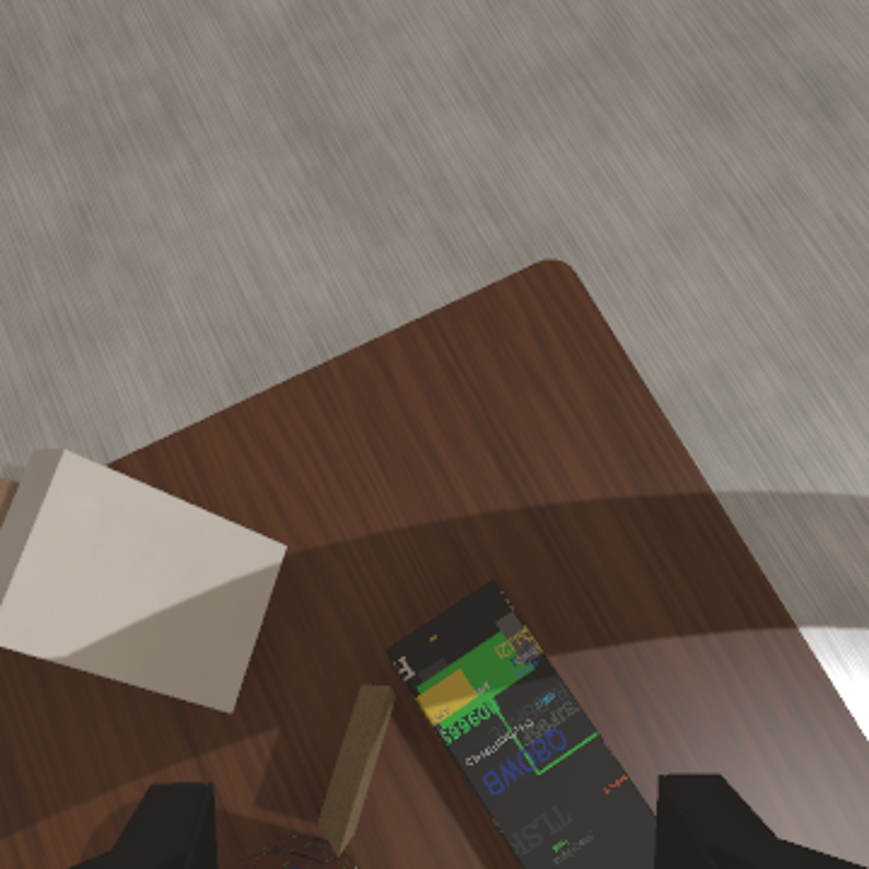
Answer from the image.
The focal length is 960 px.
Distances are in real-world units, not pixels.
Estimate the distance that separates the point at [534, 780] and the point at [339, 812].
Around 8 centimetres.

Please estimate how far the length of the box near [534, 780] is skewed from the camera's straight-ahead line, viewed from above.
Around 36°.

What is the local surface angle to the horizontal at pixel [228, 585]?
Around 46°.

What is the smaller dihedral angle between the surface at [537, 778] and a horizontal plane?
Around 0°.

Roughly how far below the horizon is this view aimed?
Around 72°.

